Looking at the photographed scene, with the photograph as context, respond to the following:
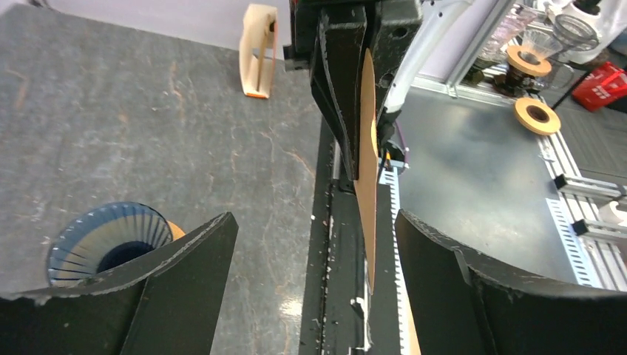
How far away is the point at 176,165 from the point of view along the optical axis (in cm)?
55.0

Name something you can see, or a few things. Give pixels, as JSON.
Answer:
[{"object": "coffee filter", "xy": [367, 186]}]

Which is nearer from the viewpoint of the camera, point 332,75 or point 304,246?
point 332,75

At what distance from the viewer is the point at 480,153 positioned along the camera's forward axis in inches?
28.26

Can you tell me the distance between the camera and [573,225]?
649mm

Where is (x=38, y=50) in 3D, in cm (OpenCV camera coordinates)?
(-56.2, -25.6, 63.4)

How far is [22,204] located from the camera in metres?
0.46

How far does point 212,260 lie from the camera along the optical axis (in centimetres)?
11.4

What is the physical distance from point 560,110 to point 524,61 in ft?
6.65

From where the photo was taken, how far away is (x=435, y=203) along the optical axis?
61.1 centimetres

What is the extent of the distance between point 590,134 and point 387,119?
2.54m

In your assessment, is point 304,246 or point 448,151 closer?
point 304,246

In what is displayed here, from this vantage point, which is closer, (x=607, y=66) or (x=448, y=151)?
(x=448, y=151)

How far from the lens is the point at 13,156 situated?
0.50m

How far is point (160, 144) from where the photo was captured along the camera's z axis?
567 mm

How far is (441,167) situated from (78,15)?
2.868ft

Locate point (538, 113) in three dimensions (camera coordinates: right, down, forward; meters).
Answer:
(0.568, -0.167, 0.816)

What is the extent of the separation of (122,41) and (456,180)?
0.78 metres
